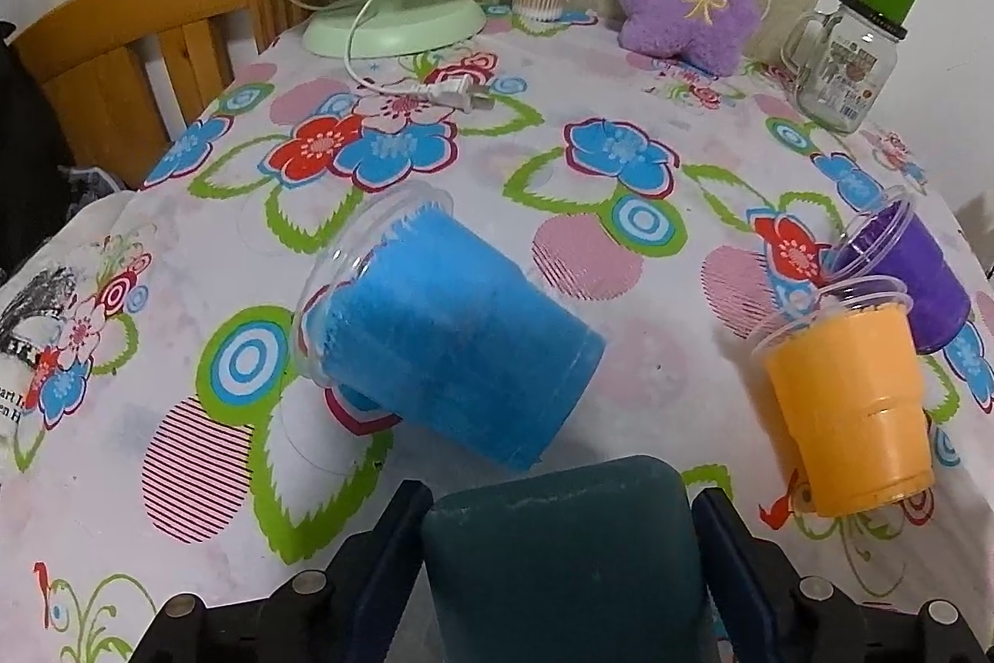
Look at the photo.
If a text caption were centered exactly between the purple cup at (890,243) and the blue cup at (414,317), on which side of the caption would the purple cup at (890,243) be: right or left?
a: right
b: left
Answer: a
Which would a tape measure from the camera show a bigger reading for, the purple cup at (890,243) or the blue cup at (414,317)?
a: the blue cup
b: the purple cup
Answer: b
To guard the blue cup at (414,317) against a sideways collision with the purple cup at (890,243), on which side of the blue cup at (414,317) should a bumper go, right or left?
a: right
b: left
Answer: a
A robot reported the purple cup at (890,243) as the less distant object compared with the blue cup at (414,317). Was that report accurate?
a: no
b: yes
Answer: a
